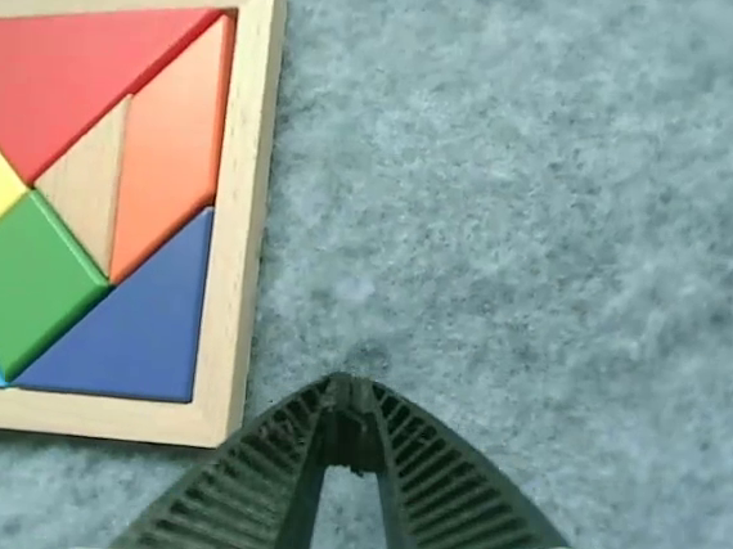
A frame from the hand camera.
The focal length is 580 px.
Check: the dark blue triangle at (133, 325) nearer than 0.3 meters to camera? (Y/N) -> Y
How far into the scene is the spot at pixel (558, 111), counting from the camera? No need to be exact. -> 0.14 meters
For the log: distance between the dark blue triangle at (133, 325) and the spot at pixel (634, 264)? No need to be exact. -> 0.12 meters
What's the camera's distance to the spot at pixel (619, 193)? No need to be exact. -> 0.13 meters
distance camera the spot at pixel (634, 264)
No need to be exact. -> 0.13 meters
